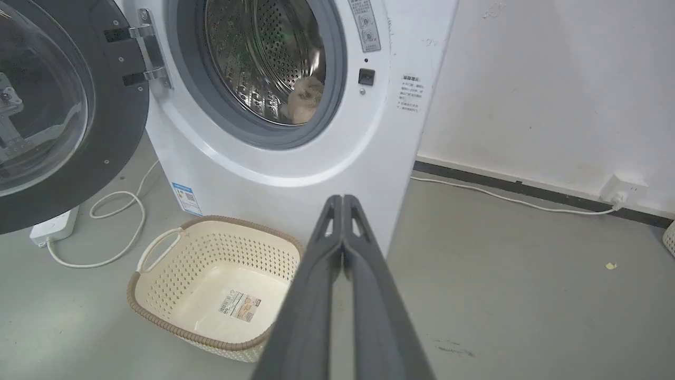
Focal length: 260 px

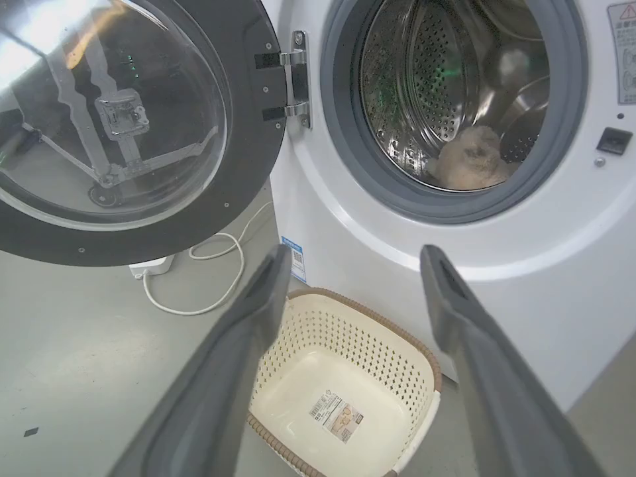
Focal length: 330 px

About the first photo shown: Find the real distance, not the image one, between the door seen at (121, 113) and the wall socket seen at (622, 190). About 137.1 centimeters
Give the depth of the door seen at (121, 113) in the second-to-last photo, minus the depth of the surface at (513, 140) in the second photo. -16.9 centimeters
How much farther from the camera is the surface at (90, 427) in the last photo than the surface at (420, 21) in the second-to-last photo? 27.8 centimeters
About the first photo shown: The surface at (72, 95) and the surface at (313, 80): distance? About 44.0 centimeters
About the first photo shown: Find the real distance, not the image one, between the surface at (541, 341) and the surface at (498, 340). About 10.1 centimeters
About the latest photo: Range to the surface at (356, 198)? About 54.4 centimeters
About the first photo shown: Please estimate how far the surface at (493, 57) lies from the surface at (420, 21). About 58.6 centimeters
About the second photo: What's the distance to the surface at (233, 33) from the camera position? About 41.8 centimeters
